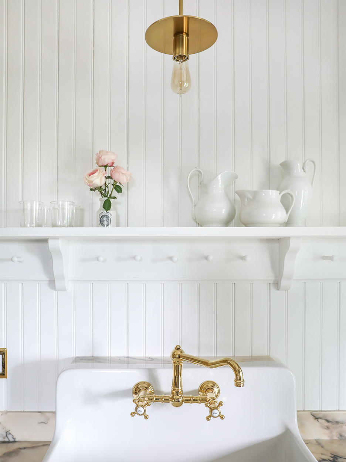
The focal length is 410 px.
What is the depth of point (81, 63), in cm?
147.7
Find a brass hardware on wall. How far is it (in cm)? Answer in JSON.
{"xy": [176, 387], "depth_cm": 125.6}
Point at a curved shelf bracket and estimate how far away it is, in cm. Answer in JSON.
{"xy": [287, 261], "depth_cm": 139.0}
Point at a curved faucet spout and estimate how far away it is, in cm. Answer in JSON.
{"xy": [208, 363], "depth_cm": 120.0}
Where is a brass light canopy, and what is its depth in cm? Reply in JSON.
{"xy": [177, 27], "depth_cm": 99.7}
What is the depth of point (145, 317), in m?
1.441
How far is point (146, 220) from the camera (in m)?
1.461
